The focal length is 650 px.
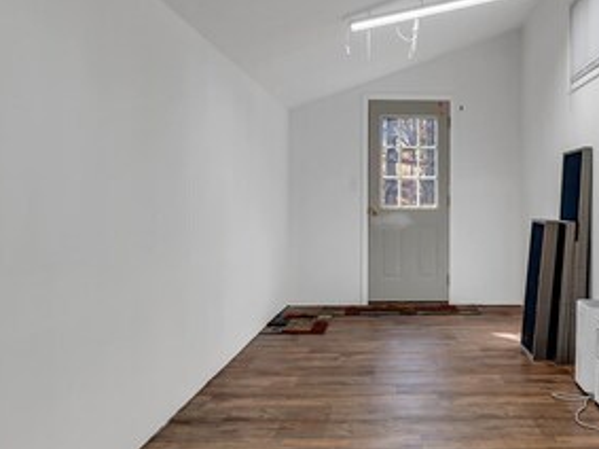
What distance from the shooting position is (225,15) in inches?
143

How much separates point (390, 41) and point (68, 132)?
3.66m

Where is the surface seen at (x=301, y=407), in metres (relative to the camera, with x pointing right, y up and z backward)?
(0.04, -0.99, -3.66)

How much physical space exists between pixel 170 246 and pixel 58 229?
1125 mm

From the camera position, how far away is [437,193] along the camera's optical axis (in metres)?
6.83

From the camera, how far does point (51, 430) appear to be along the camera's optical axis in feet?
7.76

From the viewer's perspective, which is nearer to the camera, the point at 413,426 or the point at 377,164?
the point at 413,426

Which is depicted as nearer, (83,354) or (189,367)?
(83,354)

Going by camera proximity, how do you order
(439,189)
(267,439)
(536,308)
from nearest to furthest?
(267,439) < (536,308) < (439,189)

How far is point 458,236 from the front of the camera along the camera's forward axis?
22.3 feet

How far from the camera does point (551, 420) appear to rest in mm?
3225

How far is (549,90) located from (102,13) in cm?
403

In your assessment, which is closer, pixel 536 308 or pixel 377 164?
pixel 536 308

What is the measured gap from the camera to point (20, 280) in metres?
2.13

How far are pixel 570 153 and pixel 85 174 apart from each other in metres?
3.39

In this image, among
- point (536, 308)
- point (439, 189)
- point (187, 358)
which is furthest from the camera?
point (439, 189)

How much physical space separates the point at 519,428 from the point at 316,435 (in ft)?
3.26

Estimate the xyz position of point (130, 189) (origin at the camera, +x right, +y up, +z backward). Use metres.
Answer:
(-0.70, 0.16, -2.93)

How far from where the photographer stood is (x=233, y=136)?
4687mm

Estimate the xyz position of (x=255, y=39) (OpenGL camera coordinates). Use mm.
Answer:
(-266, 1188, -4176)

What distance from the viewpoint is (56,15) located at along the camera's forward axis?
230cm

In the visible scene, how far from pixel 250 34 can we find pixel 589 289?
110 inches

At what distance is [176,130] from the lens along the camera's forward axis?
3525 mm
